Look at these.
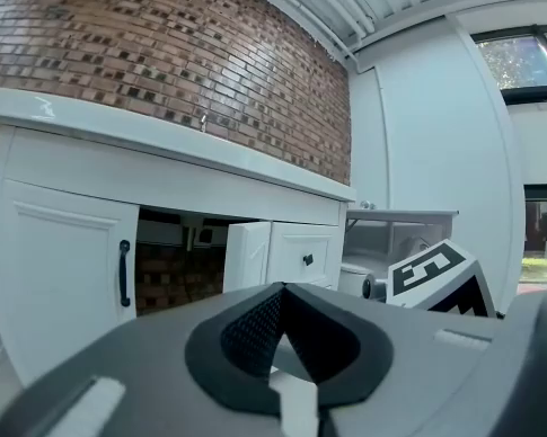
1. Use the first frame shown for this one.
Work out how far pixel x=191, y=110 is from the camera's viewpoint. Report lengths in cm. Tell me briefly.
69.6cm.
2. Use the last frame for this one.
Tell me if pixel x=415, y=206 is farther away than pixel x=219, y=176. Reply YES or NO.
YES
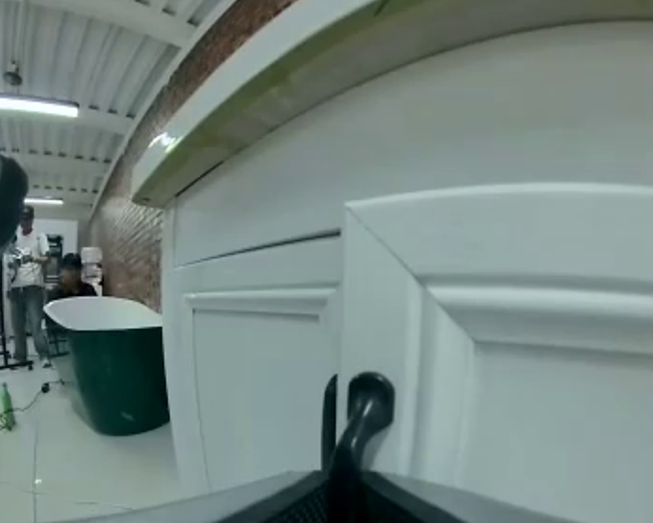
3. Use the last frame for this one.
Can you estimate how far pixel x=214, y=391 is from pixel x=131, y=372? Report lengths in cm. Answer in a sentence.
My estimate is 124.5cm.
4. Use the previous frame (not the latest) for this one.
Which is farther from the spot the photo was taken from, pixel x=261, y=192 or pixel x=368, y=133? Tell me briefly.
Looks like pixel x=368, y=133.
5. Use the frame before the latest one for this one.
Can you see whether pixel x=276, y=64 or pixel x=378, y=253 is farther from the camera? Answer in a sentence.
The farther one is pixel x=378, y=253.
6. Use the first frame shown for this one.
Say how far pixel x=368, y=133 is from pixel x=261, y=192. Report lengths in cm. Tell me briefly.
159.9cm
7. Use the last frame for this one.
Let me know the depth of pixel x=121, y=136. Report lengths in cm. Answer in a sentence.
It's 344.7cm away.
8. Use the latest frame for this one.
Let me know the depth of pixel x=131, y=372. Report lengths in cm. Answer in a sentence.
I'd say 113.5cm.
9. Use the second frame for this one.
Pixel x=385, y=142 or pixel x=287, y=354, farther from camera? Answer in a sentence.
Pixel x=287, y=354 is the more distant one.
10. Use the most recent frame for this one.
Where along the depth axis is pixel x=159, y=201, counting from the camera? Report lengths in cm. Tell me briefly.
Estimated at 35.7cm.
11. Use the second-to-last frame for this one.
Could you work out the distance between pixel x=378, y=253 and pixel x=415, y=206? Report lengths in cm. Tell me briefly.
Looks like 48.6cm.
